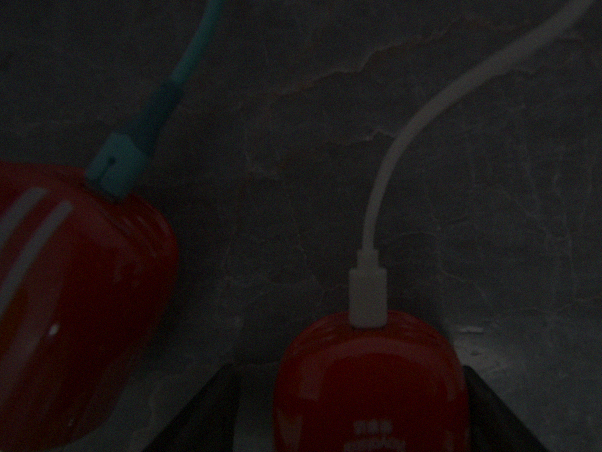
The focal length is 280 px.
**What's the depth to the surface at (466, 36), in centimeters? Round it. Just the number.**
8

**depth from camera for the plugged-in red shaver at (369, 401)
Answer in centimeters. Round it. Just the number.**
6

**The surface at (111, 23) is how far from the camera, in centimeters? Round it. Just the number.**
9

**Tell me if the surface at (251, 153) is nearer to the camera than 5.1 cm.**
Nope

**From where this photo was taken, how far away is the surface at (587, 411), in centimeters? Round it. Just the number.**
9

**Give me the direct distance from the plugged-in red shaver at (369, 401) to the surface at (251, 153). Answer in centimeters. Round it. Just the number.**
7

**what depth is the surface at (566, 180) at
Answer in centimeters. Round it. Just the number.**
8

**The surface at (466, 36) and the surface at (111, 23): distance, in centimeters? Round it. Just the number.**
10

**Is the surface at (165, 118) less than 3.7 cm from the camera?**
Nope

